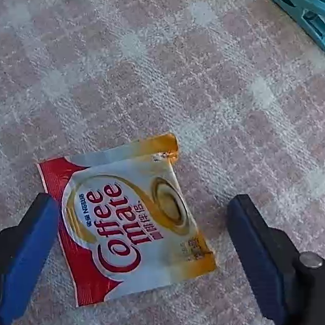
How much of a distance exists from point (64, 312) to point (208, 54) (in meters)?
0.128

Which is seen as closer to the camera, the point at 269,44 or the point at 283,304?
the point at 283,304

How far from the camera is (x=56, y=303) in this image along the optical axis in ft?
0.382

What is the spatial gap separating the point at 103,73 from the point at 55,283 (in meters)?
0.092

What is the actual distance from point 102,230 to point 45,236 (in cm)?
2.4

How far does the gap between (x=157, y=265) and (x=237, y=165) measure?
0.170 feet

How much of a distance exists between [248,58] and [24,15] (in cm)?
11.1

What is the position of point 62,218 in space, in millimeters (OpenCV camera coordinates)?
(-39, 23, 118)

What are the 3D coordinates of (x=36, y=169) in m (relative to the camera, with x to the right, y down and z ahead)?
(-0.052, 0.004, 0.123)

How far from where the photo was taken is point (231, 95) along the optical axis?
13.1 cm

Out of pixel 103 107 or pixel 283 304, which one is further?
pixel 103 107

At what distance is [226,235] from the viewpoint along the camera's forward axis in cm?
12.4

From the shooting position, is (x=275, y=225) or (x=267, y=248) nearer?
(x=267, y=248)

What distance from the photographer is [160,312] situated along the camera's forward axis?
11.9 cm

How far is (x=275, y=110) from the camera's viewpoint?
0.431 ft

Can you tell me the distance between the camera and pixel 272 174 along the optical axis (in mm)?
128

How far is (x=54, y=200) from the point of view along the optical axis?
0.111m

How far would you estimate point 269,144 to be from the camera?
12.9 cm

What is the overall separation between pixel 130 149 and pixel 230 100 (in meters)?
0.047

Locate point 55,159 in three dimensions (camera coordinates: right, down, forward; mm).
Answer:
(-44, -1, 123)

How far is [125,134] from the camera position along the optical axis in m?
0.127
